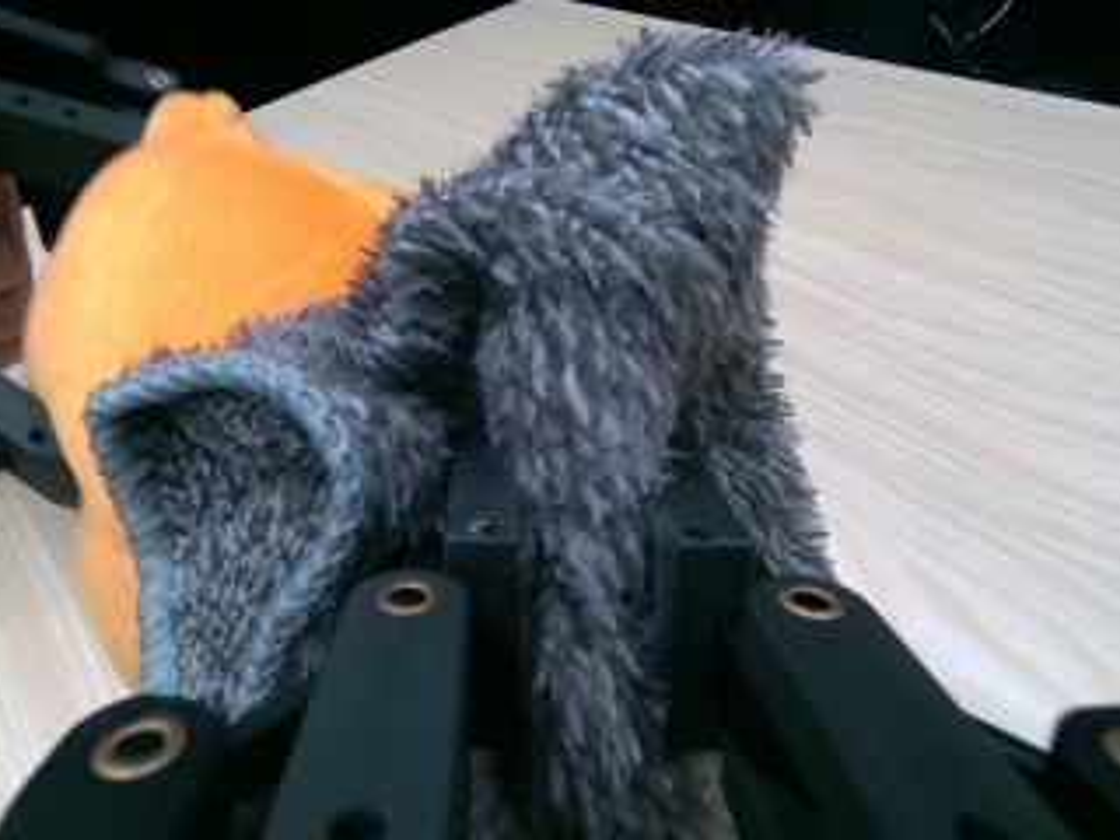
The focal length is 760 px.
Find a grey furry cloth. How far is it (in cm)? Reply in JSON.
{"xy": [547, 316], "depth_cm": 7.9}
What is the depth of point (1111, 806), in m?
0.049
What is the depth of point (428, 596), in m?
0.068
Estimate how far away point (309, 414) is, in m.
0.082
